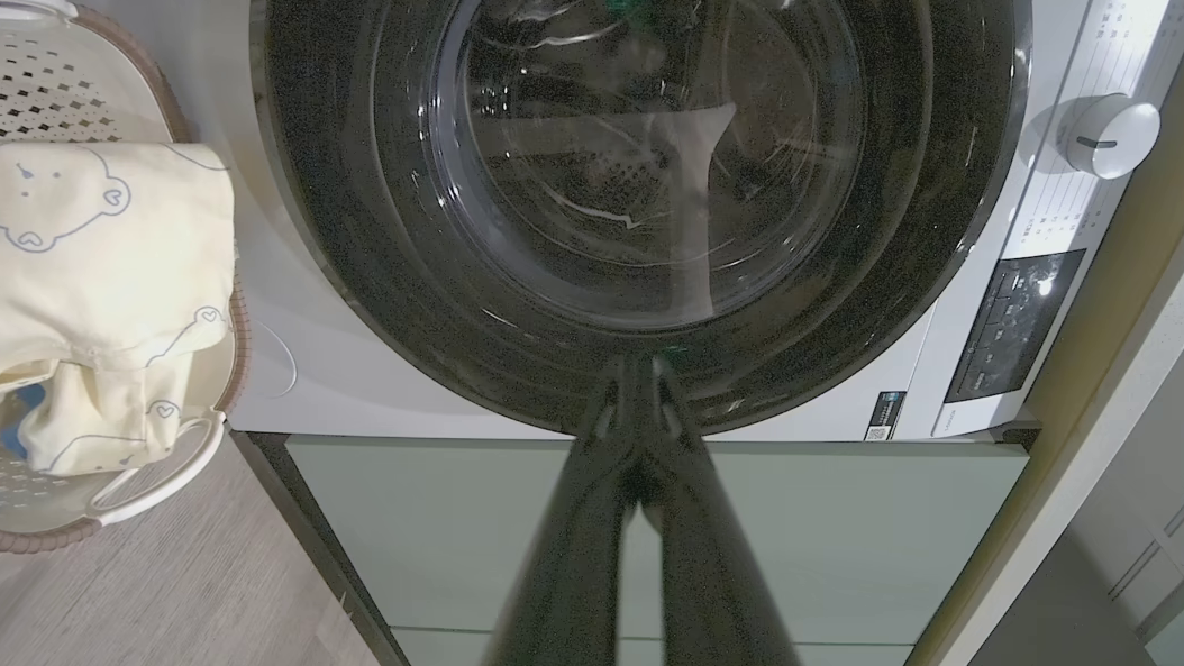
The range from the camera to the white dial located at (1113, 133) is 335 mm.
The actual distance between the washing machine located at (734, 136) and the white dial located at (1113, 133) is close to 242 mm.
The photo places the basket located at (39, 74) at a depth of 302 mm.
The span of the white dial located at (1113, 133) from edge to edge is 54 mm.
